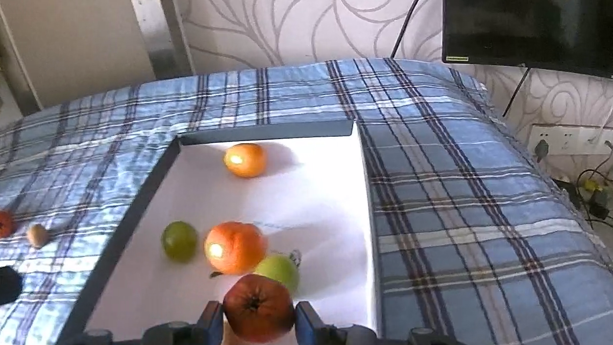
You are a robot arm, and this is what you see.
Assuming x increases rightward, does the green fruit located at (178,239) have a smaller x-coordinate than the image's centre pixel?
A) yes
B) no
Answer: A)
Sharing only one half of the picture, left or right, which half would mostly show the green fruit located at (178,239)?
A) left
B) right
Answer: A)
